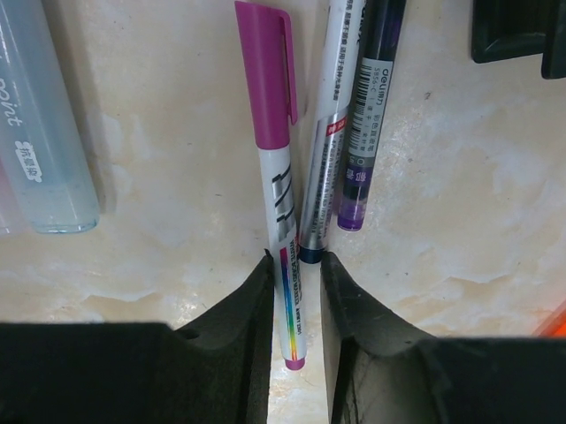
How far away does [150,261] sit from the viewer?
150 mm

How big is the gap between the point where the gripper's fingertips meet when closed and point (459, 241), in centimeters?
6.5

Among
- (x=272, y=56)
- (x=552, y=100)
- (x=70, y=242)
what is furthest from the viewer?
(x=70, y=242)

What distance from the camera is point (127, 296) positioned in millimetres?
158

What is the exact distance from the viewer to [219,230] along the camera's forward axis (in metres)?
0.145

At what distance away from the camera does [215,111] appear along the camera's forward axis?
124 millimetres

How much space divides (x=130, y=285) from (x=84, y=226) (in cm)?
3.5

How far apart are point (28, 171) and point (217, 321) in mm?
80

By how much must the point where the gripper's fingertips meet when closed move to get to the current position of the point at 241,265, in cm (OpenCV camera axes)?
(-2.3, 0.2, 0.4)

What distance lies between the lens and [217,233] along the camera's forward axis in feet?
0.478

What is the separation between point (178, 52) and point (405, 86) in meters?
0.072

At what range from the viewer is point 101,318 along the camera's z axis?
0.163 metres

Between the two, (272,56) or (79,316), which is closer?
(272,56)

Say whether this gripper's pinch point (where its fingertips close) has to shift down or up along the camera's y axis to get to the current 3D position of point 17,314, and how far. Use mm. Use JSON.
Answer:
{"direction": "down", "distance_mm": 23}

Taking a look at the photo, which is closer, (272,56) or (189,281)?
(272,56)

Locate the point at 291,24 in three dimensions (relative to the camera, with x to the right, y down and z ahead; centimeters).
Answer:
(0.3, -5.5, 11.1)

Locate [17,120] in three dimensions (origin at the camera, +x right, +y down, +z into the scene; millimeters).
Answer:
(-75, -26, 110)

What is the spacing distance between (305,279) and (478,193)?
7.5 centimetres

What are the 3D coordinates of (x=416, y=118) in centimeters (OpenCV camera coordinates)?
(4.5, -3.2, 12.7)

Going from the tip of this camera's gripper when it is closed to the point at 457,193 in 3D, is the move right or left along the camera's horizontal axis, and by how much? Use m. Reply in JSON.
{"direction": "right", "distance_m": 0.059}

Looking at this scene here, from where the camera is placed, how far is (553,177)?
13.9cm

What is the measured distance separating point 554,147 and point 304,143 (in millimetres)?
91

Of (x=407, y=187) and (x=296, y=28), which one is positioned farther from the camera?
(x=407, y=187)

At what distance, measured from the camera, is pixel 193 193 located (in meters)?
0.138

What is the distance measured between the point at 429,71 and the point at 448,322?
0.112 m

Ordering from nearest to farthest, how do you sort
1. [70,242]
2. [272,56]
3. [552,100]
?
[272,56]
[552,100]
[70,242]

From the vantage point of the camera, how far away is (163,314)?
0.536 ft
